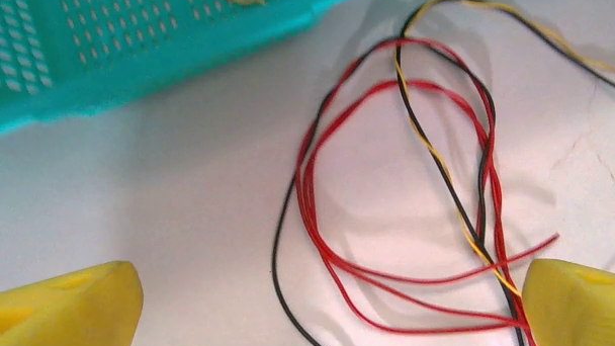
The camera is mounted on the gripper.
claw alignment to the teal basket seen at (104,26): 6.6 inches left; 0.6 inches up
the teal basket seen at (104,26) approach depth from the fingertips: 9.1 inches
